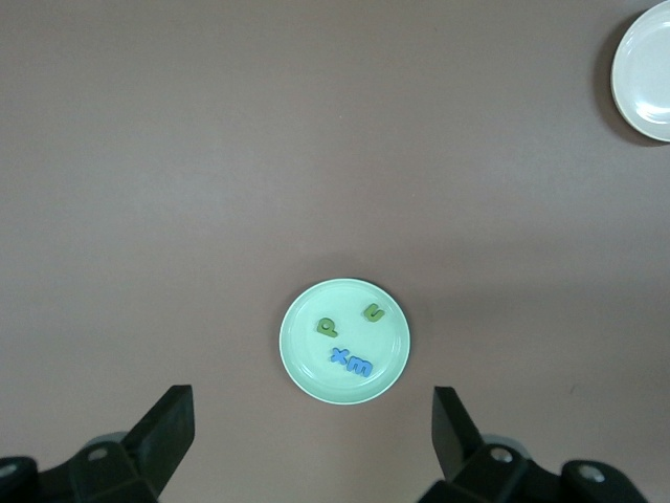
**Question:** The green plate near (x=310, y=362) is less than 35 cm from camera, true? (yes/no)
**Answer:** No

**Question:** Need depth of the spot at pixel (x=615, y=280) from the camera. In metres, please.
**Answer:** Approx. 0.635 m

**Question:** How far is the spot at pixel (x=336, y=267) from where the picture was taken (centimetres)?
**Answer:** Approx. 63.3 cm

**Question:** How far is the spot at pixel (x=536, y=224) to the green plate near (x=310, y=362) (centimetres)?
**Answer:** Approx. 41.3 cm

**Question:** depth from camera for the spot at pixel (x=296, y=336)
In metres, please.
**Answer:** Approx. 0.639 m

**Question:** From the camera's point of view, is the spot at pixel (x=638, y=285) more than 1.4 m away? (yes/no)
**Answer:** No

